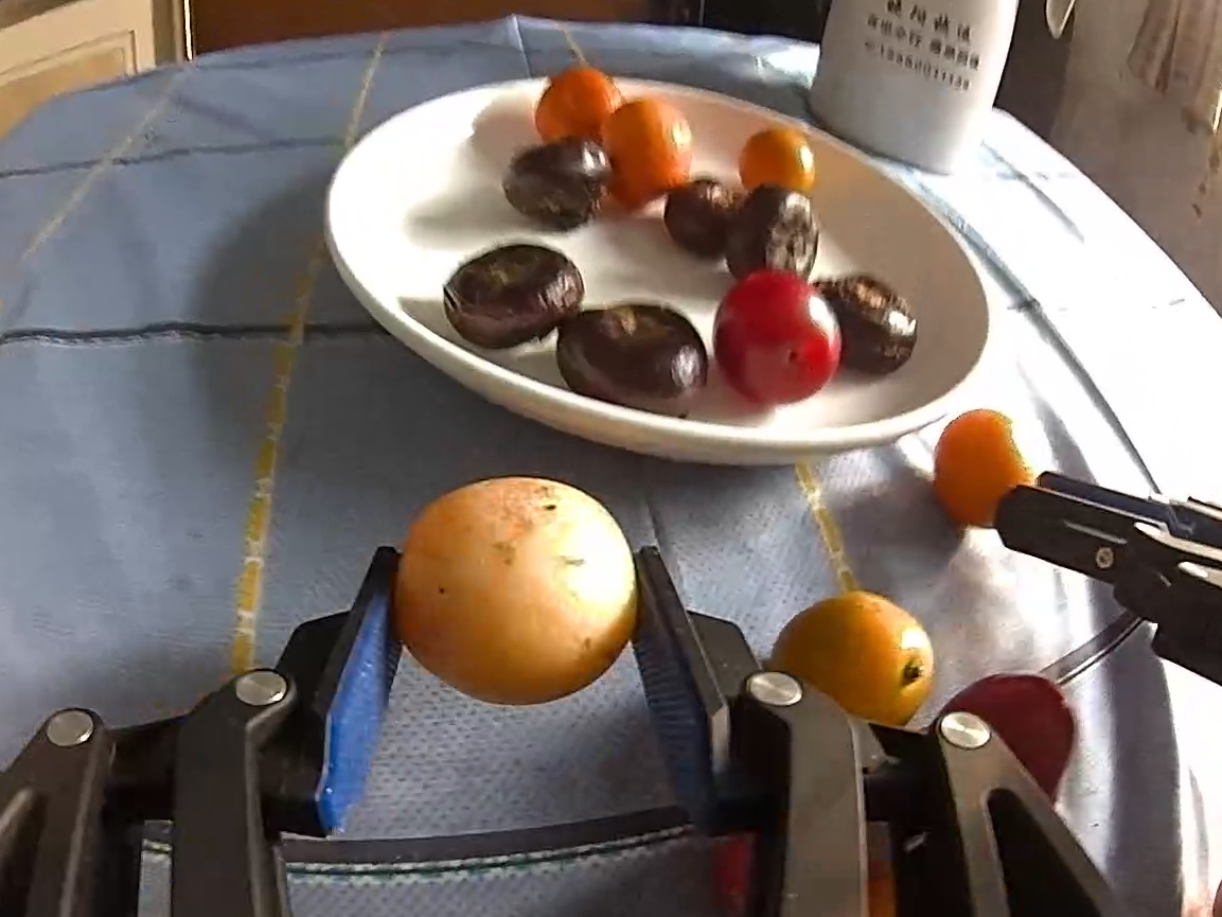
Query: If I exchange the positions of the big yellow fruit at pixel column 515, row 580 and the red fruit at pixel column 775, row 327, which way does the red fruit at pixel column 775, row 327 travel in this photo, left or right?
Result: left
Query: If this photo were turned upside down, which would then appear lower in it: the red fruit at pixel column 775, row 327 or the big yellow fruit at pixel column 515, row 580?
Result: the red fruit
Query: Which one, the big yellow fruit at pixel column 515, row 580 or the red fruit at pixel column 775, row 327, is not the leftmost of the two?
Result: the red fruit
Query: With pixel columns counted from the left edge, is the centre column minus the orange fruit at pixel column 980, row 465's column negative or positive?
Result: negative
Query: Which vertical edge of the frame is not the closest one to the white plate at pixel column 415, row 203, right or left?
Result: right
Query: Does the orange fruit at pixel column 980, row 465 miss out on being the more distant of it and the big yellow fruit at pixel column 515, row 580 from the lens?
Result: no
